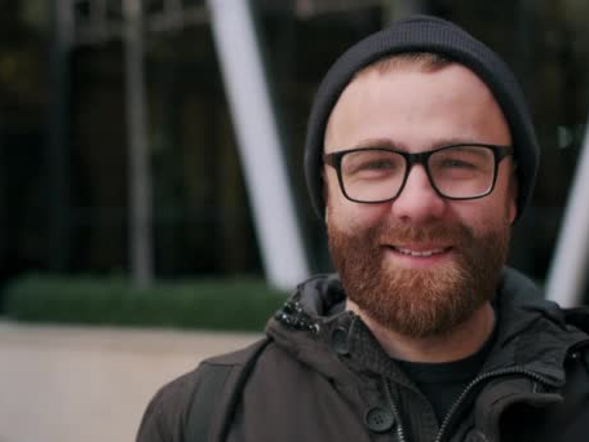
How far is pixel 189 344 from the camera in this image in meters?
8.52

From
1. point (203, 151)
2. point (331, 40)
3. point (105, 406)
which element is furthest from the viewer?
point (203, 151)

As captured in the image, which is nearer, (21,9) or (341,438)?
(341,438)

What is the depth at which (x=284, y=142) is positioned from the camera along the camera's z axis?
34.4 feet

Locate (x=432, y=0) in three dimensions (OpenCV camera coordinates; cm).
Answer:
(133, -212, 1044)

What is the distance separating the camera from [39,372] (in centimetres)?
961

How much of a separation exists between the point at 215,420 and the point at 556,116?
937 cm

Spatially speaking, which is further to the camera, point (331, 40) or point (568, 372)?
point (331, 40)

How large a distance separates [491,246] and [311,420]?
40 centimetres

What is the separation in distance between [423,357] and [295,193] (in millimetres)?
9318

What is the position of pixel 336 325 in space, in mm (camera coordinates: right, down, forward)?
(69, 172, 1789)

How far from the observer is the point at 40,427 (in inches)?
374

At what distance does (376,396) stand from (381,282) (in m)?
0.18

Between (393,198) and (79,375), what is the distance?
7.89 m

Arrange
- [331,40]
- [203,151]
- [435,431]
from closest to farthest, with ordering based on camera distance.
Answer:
[435,431]
[331,40]
[203,151]

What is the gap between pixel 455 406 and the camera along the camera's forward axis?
168 cm

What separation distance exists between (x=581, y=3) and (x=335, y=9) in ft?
8.24

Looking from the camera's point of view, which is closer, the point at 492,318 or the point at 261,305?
the point at 492,318

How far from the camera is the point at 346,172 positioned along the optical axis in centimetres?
173

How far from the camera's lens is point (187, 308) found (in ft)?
32.1

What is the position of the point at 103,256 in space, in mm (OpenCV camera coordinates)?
(-2501, 466, 14257)

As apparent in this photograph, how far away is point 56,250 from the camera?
47.0ft

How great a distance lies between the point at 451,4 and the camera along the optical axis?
10467mm
